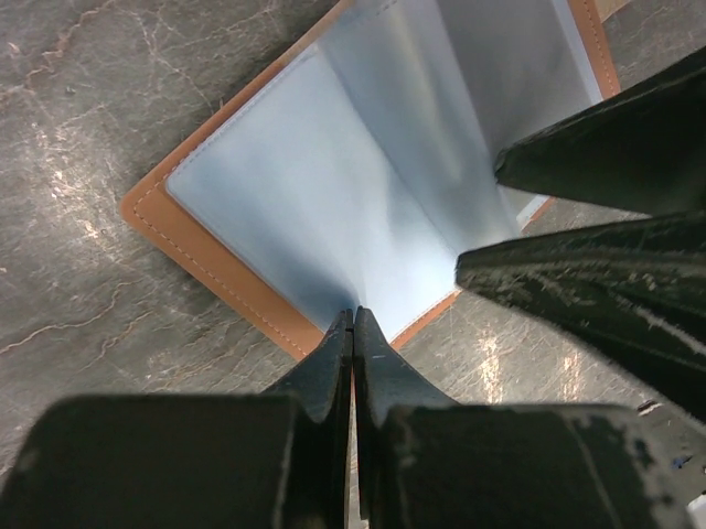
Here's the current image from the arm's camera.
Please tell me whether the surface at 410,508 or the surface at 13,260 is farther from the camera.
surface at 13,260
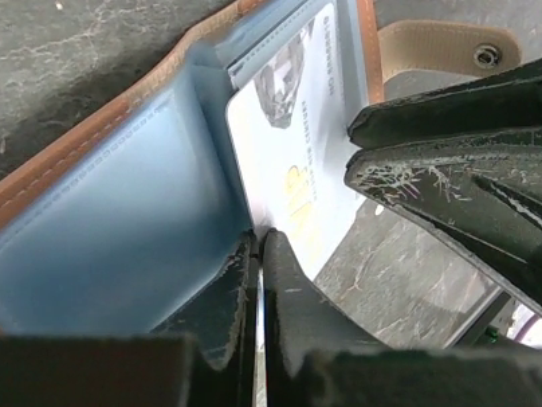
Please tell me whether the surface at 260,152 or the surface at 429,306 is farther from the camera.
surface at 429,306
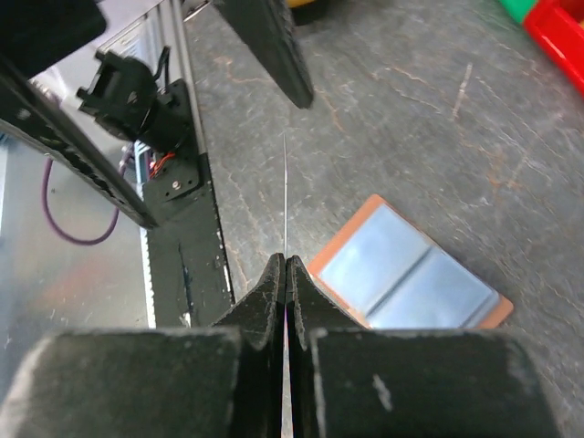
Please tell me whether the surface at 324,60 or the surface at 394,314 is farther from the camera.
surface at 324,60
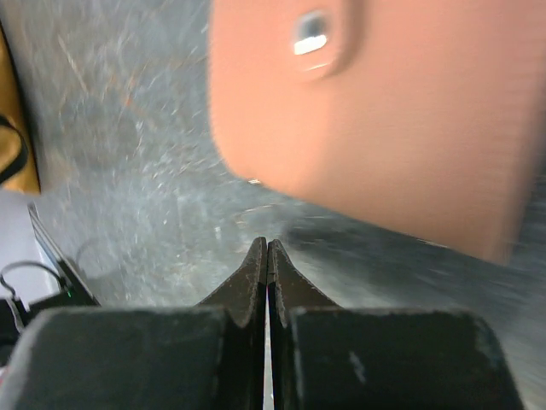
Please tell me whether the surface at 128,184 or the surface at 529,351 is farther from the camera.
surface at 128,184
